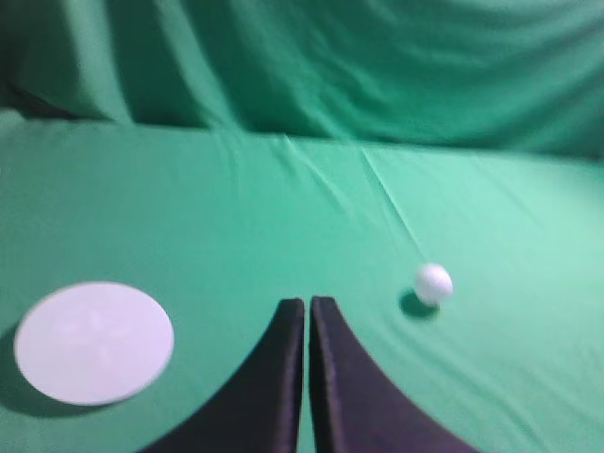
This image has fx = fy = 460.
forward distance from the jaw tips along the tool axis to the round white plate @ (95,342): 217mm.
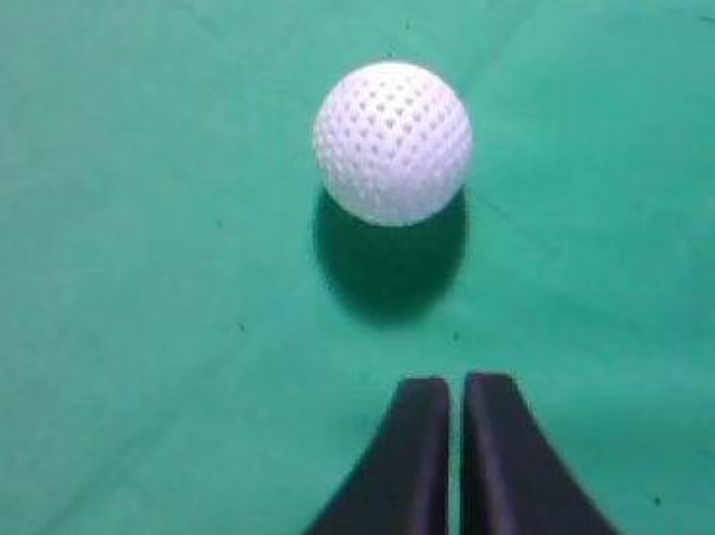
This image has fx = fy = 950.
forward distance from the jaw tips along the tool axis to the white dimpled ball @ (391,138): 110mm.
